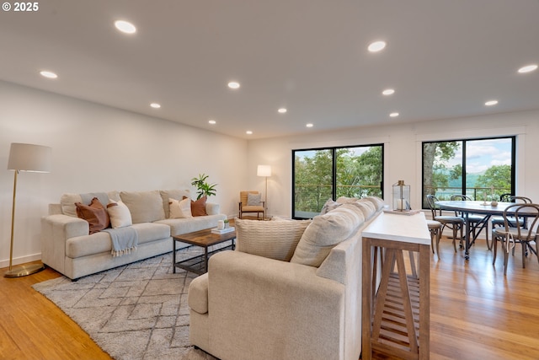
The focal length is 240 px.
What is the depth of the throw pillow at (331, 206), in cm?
347.2
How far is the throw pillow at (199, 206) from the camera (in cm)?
450.0
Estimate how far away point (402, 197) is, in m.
2.539
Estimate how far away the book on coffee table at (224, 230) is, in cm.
330.8
